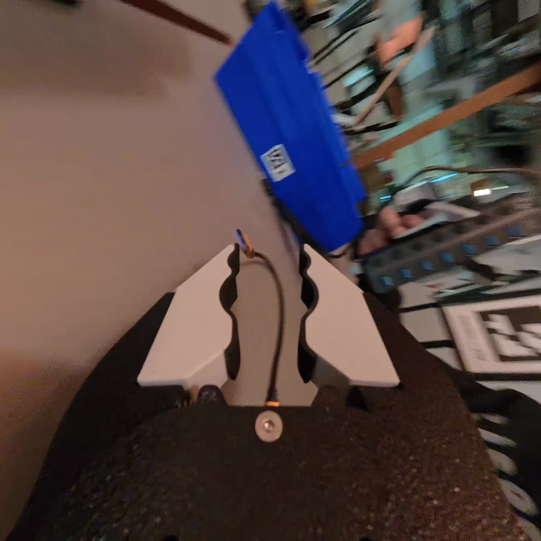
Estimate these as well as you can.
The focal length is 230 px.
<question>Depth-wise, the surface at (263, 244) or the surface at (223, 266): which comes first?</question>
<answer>The surface at (223, 266).</answer>
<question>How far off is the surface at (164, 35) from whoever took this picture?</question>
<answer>23.4 centimetres.</answer>
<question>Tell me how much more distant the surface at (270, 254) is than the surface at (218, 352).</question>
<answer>21.7 centimetres.</answer>
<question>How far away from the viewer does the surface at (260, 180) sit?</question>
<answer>32.5 centimetres.</answer>
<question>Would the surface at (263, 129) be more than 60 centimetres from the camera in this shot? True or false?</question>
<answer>False.</answer>
